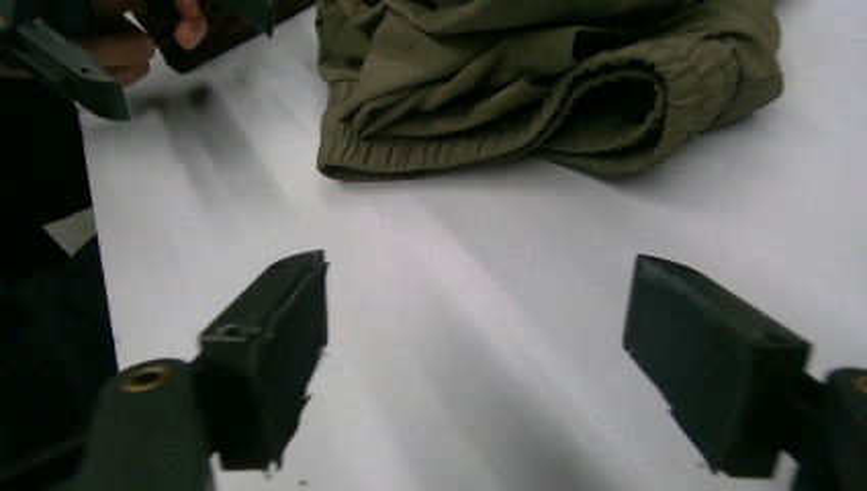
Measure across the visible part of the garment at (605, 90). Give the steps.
True size ≈ 18.7 cm
Edges: (330, 90), (782, 90)
Size in pixels = 782 - 330 = 452 px
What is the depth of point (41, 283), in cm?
30.6
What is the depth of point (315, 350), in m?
0.089
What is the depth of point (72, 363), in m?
0.266
